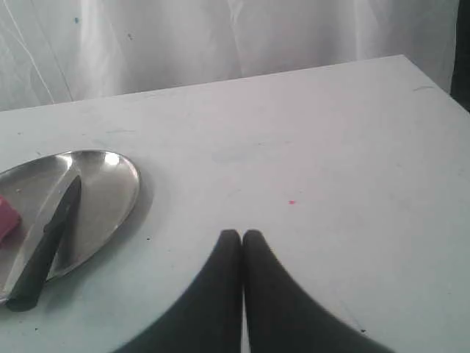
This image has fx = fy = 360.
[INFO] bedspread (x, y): Bedspread not found
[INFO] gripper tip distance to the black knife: 0.330 m
